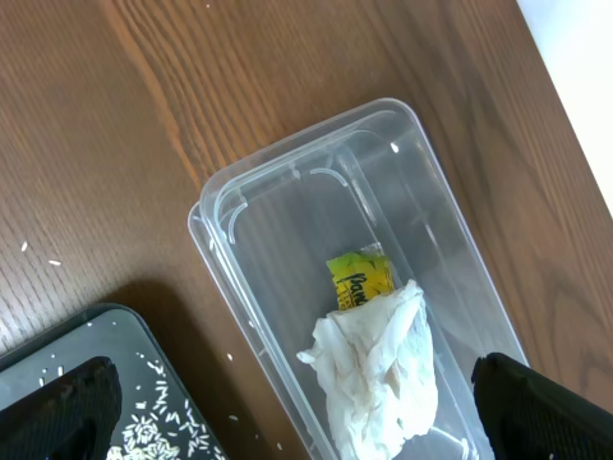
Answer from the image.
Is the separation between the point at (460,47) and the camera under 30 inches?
yes
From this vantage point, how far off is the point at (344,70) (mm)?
347 millimetres
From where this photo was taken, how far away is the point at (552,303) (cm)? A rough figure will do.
40 centimetres
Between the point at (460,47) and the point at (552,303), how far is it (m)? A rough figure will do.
0.26 metres
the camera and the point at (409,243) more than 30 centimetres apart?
yes
